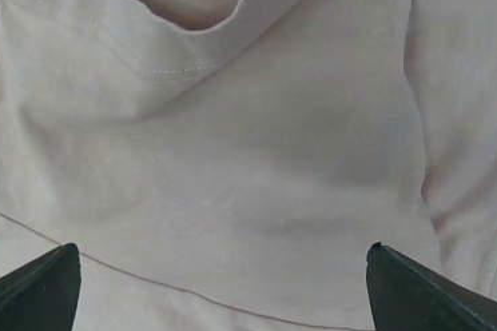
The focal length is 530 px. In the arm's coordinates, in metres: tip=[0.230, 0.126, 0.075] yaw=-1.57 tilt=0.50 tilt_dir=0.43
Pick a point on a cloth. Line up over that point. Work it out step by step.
Cloth: pixel (223, 79)
Going straight down, the gripper lands at: (261, 172)
Error right in the image ≈ -0.015 m
Error up in the image ≈ 0.037 m
Image right, in the arm's axes = (cos(yaw), sin(yaw)) = (cos(-1.57), sin(-1.57)) = (0.001, -1.000)
Image up, in the arm's axes = (-sin(yaw), cos(yaw)) = (1.000, 0.001)
Move = error right × image right + error up × image up = -0.015 × (0.001, -1.000) + 0.037 × (1.000, 0.001) = (0.037, 0.015) m
Goal = tip + move = (0.230, 0.126) + (0.037, 0.015) = (0.267, 0.141) m
Length of the move = √(0.037² + 0.015²) = 0.040 m
Lined up already (within 0.02 m)? 0.040 ≥ 0.02, so no
